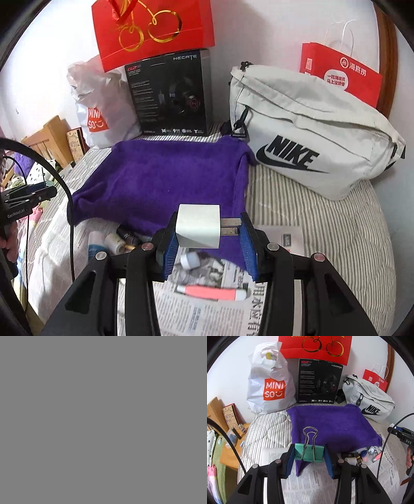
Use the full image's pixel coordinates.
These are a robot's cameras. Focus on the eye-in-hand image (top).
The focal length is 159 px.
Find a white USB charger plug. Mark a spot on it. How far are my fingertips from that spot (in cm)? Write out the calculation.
Where the fingertips would meet: at (212, 219), depth ≈ 12.9 cm
White USB charger plug: at (197, 226), depth ≈ 9.8 cm
Ahead = object depth - fingertip depth = 9.8 - 12.9 = -3.1 cm
Right of the fingertips ≈ -0.9 cm
Down from the fingertips ≈ -0.4 cm
Straight-line distance = √(ahead² + right² + down²) = √((-3.1)² + (-0.9)² + (-0.4)²) = 3.3 cm
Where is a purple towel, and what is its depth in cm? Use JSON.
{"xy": [160, 176], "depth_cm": 32.3}
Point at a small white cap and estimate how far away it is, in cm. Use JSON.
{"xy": [190, 261], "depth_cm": 18.5}
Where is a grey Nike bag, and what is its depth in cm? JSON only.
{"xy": [310, 128], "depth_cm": 21.9}
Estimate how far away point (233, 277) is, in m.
0.182
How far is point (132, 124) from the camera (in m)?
0.428
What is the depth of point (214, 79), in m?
0.383
